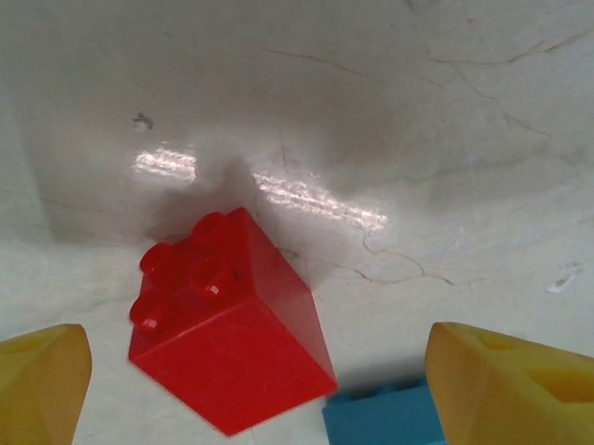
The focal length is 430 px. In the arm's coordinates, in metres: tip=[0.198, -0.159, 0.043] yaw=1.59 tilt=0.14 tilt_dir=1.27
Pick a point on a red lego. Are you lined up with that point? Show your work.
Red lego: at (227, 331)
Spot straight below the gripper: (256, 347)
Gap right in the image ≈ -0.006 m
Gap up in the image ≈ 0.008 m
Image right, in the arm's axes = (cos(yaw), sin(yaw)) = (cos(1.59), sin(1.59)) = (-0.019, 1.000)
Image up, in the arm's axes = (-sin(yaw), cos(yaw)) = (-1.000, -0.019)
Move = gap right × image right + gap up × image up = -0.006 × (-0.019, 1.000) + 0.008 × (-1.000, -0.019) = (-0.008, -0.006) m
New position = tip + move = (0.198, -0.159) + (-0.008, -0.006) = (0.190, -0.165) m
Distance to move = √((-0.008)² + (-0.006)²) = 0.010 m
Lined up (within 0.02 m)? 0.010 < 0.02, so yes
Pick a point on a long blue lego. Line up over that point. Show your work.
Long blue lego: at (386, 418)
Spot straight below the gripper: (256, 347)
Gap right in the image ≈ 0.046 m
Gap up in the image ≈ -0.060 m
Image right, in the arm's axes = (cos(yaw), sin(yaw)) = (cos(1.59), sin(1.59)) = (-0.019, 1.000)
Image up, in the arm's axes = (-sin(yaw), cos(yaw)) = (-1.000, -0.019)
Move = gap right × image right + gap up × image up = 0.046 × (-0.019, 1.000) + (-0.060) × (-1.000, -0.019) = (0.059, 0.047) m
New position = tip + move = (0.198, -0.159) + (0.059, 0.047) = (0.257, -0.112) m
Distance to move = √(0.059² + 0.047²) = 0.075 m
Lined up before the move (within 0.02 m)? 0.075 ≥ 0.02, so no
